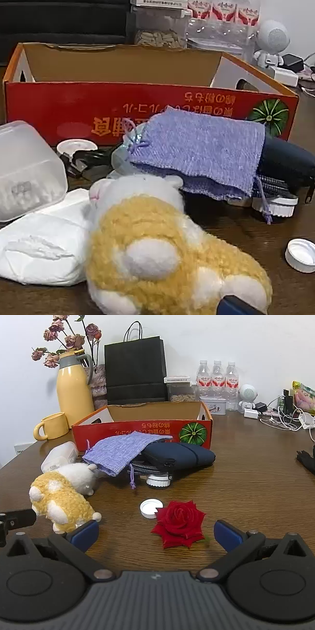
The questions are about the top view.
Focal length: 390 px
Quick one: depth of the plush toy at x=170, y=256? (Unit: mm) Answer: 171 mm
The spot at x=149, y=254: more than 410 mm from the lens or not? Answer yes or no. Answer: no
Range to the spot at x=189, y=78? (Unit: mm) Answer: 635 mm
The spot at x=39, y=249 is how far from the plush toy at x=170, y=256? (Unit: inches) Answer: 3.9 in
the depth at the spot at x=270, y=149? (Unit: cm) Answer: 30.6 cm
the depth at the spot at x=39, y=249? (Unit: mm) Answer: 230 mm
